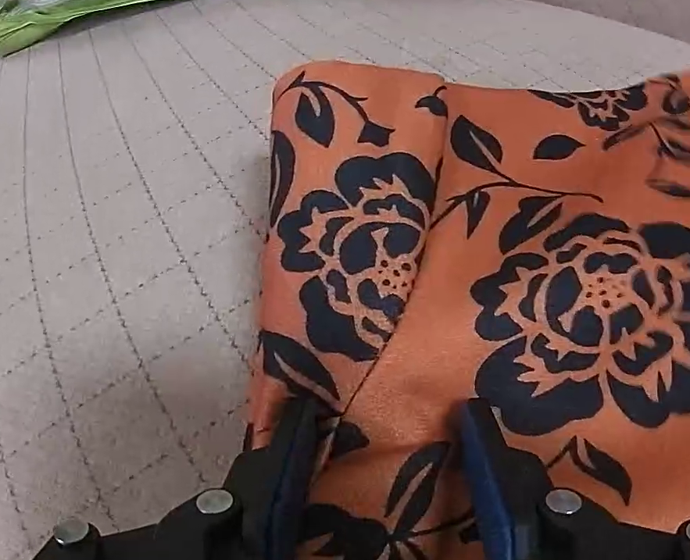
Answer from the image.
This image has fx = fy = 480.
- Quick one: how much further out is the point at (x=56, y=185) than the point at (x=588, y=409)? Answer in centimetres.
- By about 14.3 centimetres.
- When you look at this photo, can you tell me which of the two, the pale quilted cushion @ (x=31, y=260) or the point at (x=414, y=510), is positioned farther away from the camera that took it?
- The pale quilted cushion @ (x=31, y=260) is further.
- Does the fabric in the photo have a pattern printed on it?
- Yes, it does.
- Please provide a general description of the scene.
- A piece of orange fabric with a dark floral pattern lies on a pale surface with stitched lines. Two dark gripper fingers with blue inner pads extend over the fabric from the bottom of the view. Part of a green object is visible in the upper left corner.
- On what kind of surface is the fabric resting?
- A pale, quilted surface.
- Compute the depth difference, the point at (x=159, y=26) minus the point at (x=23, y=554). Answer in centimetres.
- Depth difference is 25.8 centimetres.
